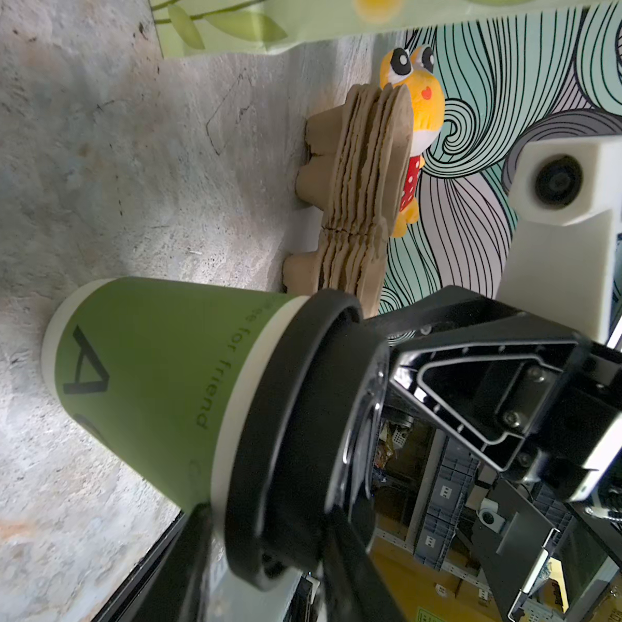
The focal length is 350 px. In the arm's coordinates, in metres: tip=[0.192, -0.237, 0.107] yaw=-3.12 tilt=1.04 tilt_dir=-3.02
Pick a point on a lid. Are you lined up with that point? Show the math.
Lid: at (308, 430)
Where the gripper would land if lowered vertically: (173, 476)
Gap right in the image ≈ 0.006 m
Gap up in the image ≈ 0.028 m
Image right, in the arm's axes = (cos(yaw), sin(yaw)) = (cos(-3.12), sin(-3.12)) = (-1.000, -0.022)
Image up, in the arm's axes = (-sin(yaw), cos(yaw)) = (0.022, -1.000)
Move = gap right · image right + gap up · image up = 0.006 · (-1.000, -0.022) + 0.028 · (0.022, -1.000) = (-0.005, -0.028) m
Goal = tip + move = (0.192, -0.237) + (-0.005, -0.028) = (0.187, -0.265) m
Distance to move = √((-0.005)² + (-0.028)²) = 0.028 m
Lined up (within 0.02 m)? 0.028 ≥ 0.02, so no
